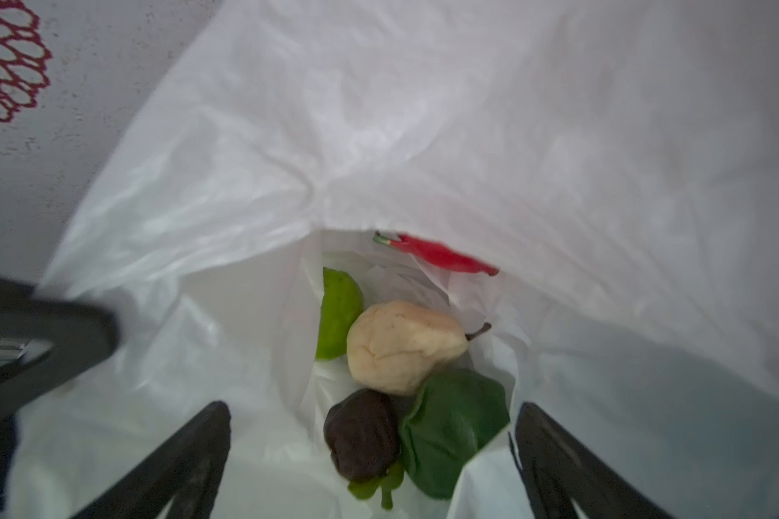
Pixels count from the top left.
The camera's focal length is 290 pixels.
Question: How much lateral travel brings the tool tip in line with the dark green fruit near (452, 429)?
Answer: That's 4.9cm right.

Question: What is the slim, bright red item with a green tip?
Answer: It looks like a red chili pepper.

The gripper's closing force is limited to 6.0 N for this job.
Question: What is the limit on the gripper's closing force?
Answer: 6.0 N

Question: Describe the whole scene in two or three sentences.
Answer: The camera looks down into a crinkled white bag with several pieces of produce at the bottom. Dark gripper parts show at the left and lower edges, and a pale speckled surface with a red pattern is in the top left corner.

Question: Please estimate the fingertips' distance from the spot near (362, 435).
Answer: About 12.4cm.

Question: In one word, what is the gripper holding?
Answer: Nothing

